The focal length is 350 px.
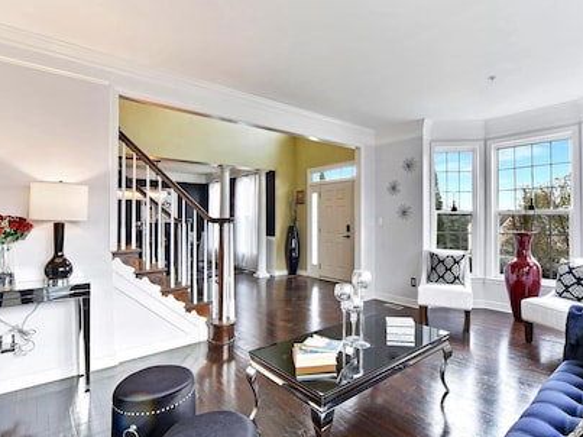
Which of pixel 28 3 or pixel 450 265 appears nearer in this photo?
pixel 28 3

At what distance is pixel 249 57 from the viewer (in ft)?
9.39

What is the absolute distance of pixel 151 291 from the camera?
3.20 m

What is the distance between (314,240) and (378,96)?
12.9ft

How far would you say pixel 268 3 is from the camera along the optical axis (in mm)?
2142

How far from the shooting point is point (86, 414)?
2.28m

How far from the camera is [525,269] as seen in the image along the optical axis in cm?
368

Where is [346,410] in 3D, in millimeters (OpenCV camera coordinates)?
(366, 1232, 2257)

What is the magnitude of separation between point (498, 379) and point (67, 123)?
3.81m

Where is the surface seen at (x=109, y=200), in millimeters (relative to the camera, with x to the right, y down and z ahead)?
(-1484, -153, 2979)

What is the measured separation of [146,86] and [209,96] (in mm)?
572

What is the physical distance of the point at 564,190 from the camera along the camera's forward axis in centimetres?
393

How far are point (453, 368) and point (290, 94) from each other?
3.01 meters

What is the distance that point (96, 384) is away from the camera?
2.67m

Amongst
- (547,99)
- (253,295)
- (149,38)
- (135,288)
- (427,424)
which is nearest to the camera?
(427,424)

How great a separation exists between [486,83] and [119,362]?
4179 millimetres

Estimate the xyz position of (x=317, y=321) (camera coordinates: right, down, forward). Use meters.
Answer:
(0.33, 1.21, 4.11)

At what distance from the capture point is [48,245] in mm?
2752

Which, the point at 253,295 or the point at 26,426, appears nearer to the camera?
the point at 26,426

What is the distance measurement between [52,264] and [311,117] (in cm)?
310

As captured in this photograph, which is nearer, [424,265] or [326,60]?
[326,60]

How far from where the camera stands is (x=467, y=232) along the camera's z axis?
465cm

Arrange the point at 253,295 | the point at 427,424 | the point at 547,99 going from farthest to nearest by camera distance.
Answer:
1. the point at 253,295
2. the point at 547,99
3. the point at 427,424
